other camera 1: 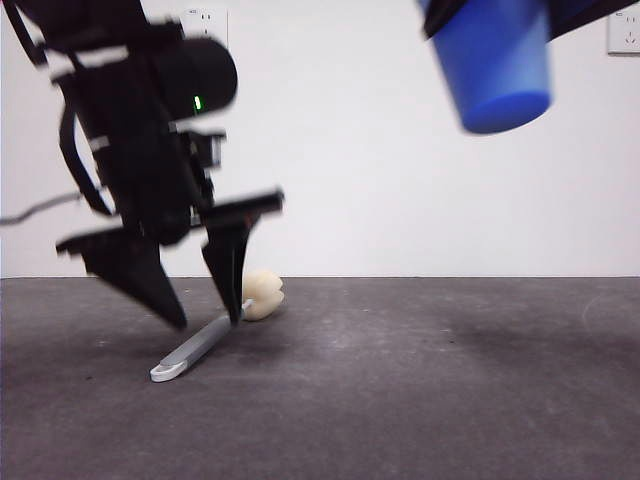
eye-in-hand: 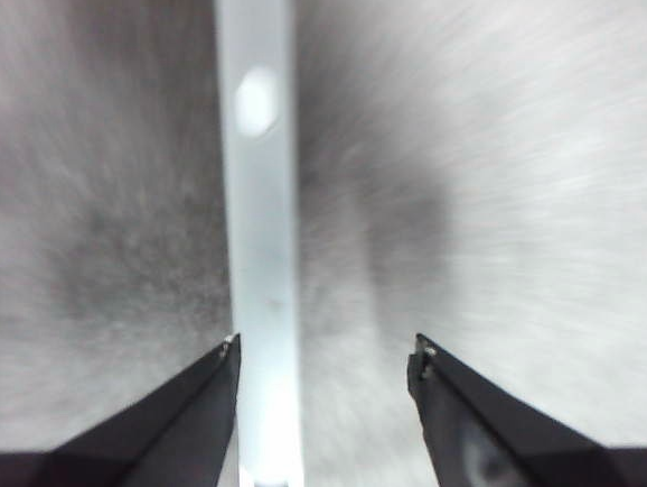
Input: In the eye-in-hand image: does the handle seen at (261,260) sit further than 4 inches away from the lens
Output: Yep
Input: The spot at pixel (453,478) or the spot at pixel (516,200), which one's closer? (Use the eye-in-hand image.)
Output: The spot at pixel (453,478)
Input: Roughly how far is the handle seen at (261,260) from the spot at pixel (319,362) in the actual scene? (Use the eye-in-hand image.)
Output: 1.7 inches
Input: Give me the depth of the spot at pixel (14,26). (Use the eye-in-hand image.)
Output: 5.7 inches
